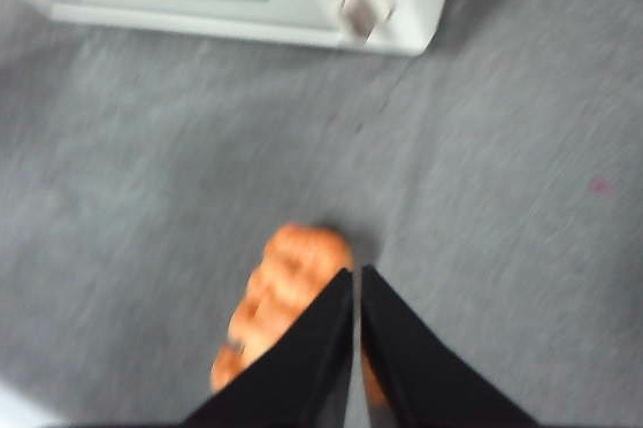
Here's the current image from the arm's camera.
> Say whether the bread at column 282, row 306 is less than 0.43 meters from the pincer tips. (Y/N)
Y.
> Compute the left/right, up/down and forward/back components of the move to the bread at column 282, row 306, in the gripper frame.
Left by 0.042 meters; down by 0.114 meters; forward by 0.142 meters.
